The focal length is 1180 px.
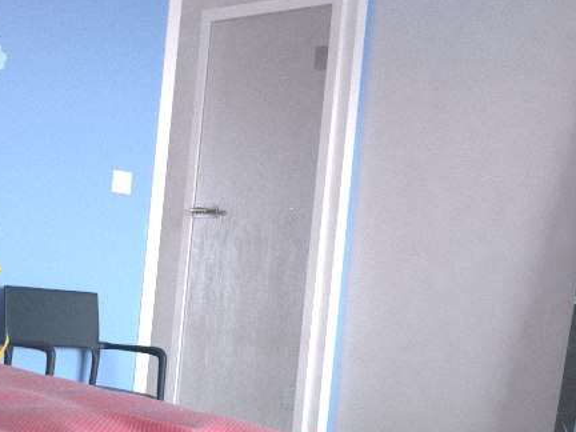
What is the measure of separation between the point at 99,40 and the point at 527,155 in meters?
1.65

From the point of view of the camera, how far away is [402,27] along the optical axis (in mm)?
5096

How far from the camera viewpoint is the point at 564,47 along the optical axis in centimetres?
446

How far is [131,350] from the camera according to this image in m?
4.14

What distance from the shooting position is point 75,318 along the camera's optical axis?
419 cm

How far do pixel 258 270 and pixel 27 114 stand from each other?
5.27ft

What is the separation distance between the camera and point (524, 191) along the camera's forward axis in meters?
4.51

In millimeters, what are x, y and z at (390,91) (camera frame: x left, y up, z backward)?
(-433, 526, -5103)

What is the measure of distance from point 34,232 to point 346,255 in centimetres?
154

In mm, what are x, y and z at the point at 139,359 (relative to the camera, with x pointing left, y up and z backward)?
(564, -543, -4435)

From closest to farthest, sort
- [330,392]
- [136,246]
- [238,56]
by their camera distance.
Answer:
1. [136,246]
2. [330,392]
3. [238,56]

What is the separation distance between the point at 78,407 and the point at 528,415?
2494 mm

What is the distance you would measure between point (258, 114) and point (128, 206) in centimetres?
128

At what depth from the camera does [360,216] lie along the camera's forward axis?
514 centimetres

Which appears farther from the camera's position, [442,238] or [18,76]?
[442,238]

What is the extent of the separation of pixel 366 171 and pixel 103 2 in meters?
1.42

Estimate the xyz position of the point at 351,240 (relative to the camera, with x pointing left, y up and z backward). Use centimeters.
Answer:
(-28, -11, -517)

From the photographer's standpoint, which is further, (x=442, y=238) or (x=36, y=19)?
(x=442, y=238)

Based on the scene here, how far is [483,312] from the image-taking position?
15.0 ft

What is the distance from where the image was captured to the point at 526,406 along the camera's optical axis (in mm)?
4378

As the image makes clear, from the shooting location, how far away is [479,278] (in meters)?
4.62

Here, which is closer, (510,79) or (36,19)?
(36,19)

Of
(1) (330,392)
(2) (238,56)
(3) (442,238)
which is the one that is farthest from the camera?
(2) (238,56)
